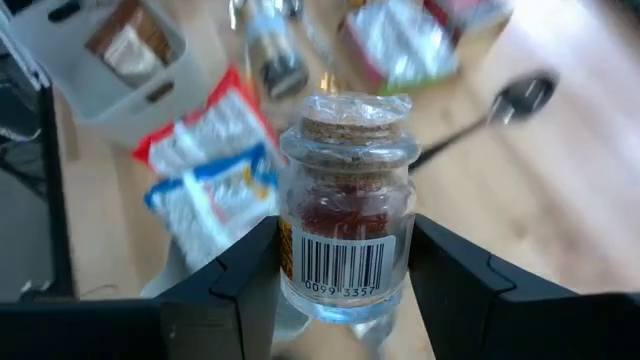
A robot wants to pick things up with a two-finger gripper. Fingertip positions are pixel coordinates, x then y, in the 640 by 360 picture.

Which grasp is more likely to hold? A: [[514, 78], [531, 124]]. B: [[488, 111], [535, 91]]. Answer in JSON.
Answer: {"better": "A", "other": "finger_hits_object"}

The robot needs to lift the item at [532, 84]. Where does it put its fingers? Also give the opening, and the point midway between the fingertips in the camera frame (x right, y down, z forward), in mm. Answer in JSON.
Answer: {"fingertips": [[516, 78], [528, 124]], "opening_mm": 62, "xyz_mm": [235, -89, 371]}

